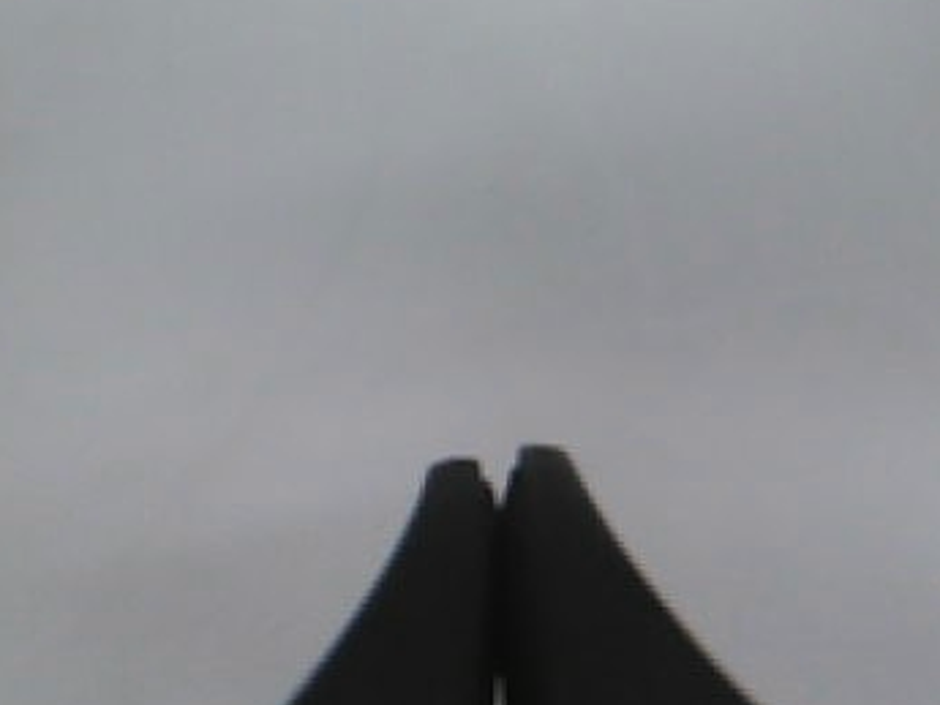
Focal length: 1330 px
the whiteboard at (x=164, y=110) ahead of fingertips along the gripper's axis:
13.6 centimetres
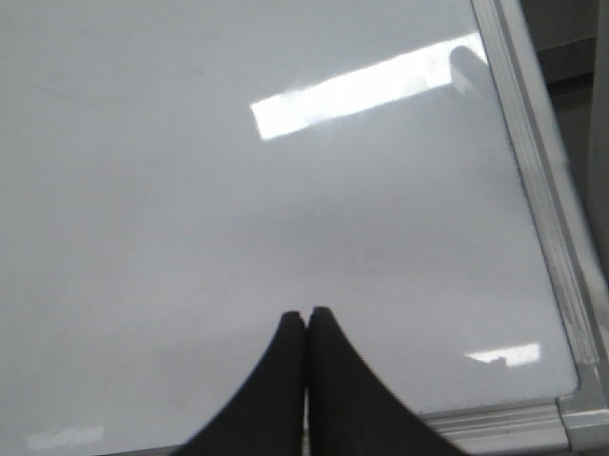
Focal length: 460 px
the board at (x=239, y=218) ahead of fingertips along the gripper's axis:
12.4 centimetres
